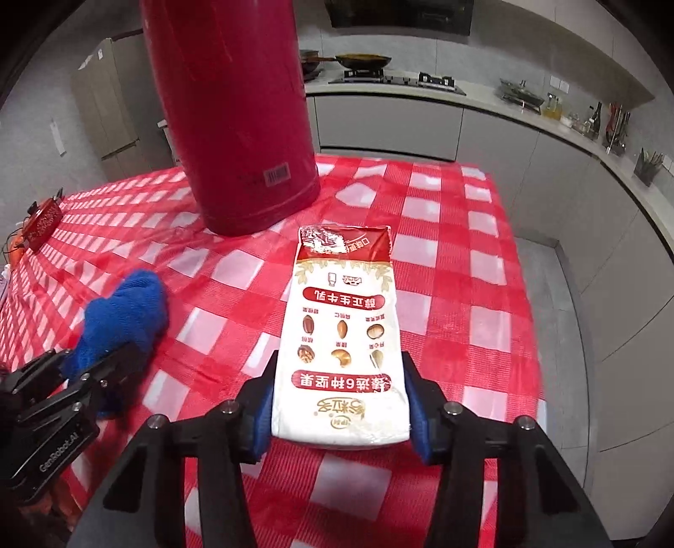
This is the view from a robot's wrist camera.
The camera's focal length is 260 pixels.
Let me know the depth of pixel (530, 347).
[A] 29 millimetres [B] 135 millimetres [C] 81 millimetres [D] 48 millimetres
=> [B]
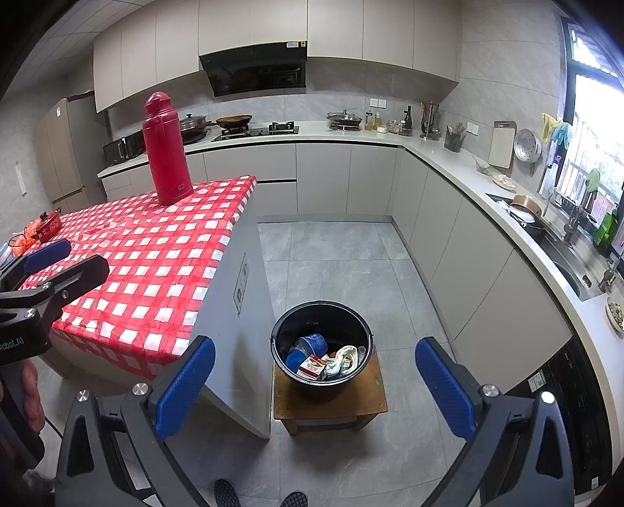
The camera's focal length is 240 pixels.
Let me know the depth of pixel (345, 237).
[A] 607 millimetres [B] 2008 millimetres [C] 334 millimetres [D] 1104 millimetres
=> [B]
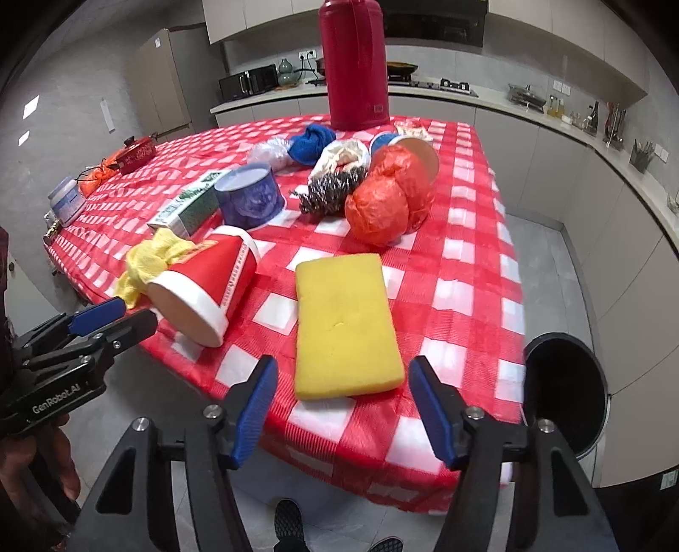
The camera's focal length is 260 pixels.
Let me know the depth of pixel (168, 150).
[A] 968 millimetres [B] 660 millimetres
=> [B]
